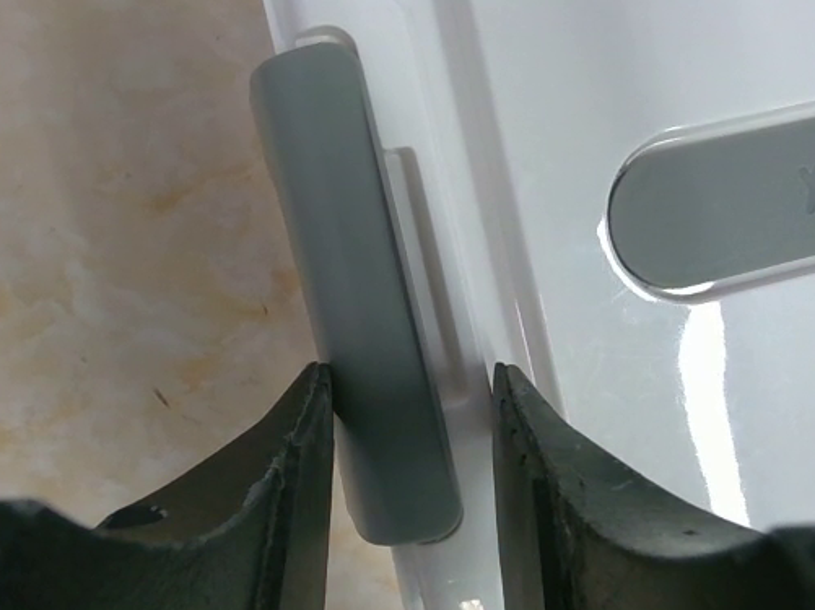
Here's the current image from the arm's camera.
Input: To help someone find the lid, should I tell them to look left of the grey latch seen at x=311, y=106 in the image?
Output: no
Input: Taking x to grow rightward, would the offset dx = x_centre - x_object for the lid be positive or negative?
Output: negative
